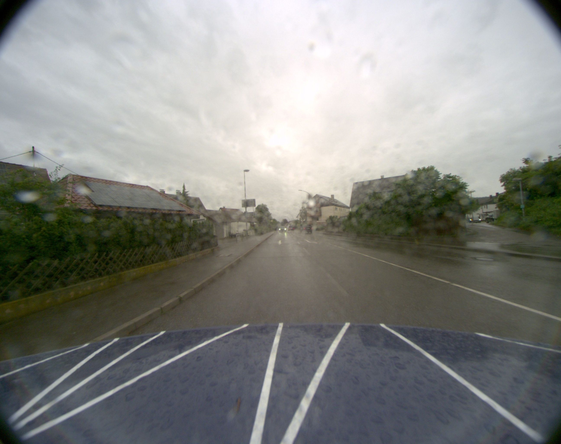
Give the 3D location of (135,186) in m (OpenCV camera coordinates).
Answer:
(-11.40, -2.91, 15.40)

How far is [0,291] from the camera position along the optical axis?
3155 millimetres

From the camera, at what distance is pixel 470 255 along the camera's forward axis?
355 inches

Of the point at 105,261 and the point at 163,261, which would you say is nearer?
the point at 105,261

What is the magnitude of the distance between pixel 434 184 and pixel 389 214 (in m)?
4.51

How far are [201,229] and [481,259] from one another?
42.2ft

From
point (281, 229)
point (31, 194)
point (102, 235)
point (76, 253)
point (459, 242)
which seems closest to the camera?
point (76, 253)

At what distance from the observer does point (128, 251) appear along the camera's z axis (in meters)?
5.93

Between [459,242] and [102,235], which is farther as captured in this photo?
[459,242]

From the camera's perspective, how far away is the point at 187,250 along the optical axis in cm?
841

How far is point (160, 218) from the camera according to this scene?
12801 mm

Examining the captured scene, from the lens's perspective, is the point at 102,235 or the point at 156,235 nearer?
the point at 102,235

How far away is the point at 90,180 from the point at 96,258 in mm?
11869

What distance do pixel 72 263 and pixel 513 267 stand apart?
503 inches

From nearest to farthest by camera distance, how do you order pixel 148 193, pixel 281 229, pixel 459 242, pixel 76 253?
pixel 76 253
pixel 459 242
pixel 148 193
pixel 281 229

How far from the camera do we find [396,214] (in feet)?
55.8

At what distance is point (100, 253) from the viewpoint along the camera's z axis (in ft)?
16.6

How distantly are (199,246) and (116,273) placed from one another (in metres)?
4.18

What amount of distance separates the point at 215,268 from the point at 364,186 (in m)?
33.4

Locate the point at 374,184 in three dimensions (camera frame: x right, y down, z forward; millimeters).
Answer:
(16069, -6867, 34218)

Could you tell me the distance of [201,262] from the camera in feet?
29.0

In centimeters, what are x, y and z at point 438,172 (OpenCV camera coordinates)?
(1179, -391, 1482)

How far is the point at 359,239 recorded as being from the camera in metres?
19.5
